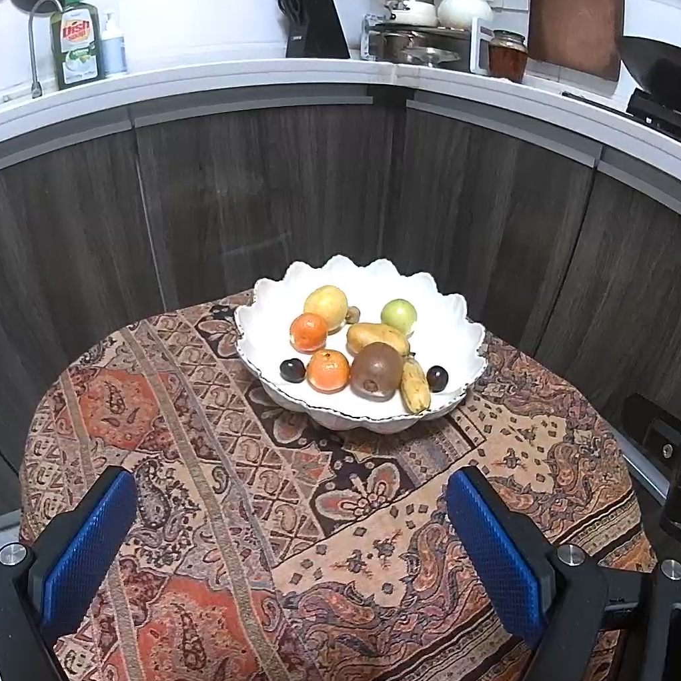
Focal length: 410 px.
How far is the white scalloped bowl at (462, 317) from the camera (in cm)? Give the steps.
Physical span ≈ 26.9 cm
Opposite edges: (240, 335), (480, 353)
Span in the image = √((480 - 240)² + (353 - 335)²) = 241 px
Depth = focal length × physical span / span in the image = 410 × 26.9 / 241 = 45.8 cm
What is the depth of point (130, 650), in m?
0.240
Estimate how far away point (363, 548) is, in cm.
31.8
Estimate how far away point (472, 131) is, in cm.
49.7
